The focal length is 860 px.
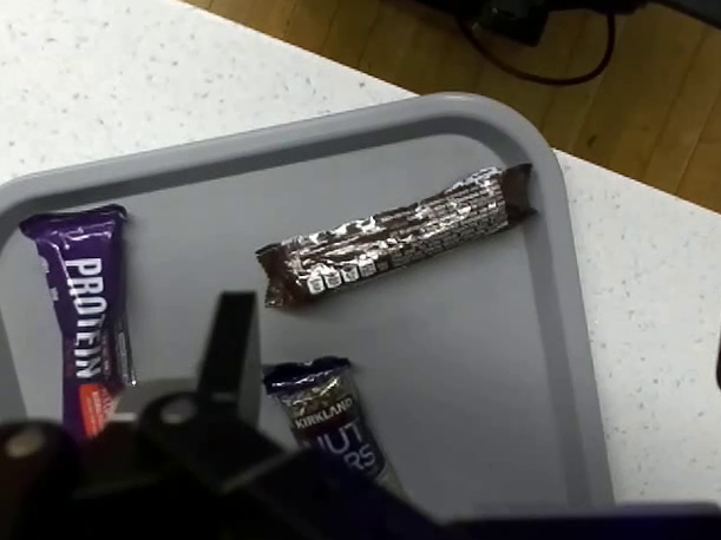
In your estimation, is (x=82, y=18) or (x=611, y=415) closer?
(x=82, y=18)

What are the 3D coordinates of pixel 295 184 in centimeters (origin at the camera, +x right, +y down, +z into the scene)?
(-3.2, -4.3, 42.6)

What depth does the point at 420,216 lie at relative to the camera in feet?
1.335

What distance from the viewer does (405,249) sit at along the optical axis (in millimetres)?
407

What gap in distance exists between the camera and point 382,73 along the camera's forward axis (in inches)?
49.51

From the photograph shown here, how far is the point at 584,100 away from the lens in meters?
1.297

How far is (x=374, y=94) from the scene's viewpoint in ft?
1.390

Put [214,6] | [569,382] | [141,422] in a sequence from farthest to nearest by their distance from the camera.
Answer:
[214,6] > [569,382] > [141,422]

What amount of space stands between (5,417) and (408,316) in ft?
0.680

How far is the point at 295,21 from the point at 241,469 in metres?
1.203

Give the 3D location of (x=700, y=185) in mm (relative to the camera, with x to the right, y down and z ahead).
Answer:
(521, -130, 1338)

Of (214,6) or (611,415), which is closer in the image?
(611,415)

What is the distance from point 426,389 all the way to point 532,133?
141 mm

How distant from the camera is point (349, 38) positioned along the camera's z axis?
124.6 centimetres

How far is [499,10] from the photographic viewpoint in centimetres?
49.8

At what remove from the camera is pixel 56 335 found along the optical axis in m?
0.430

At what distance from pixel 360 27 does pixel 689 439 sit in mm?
910

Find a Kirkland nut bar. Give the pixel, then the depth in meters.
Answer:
(334,416), 0.431 meters
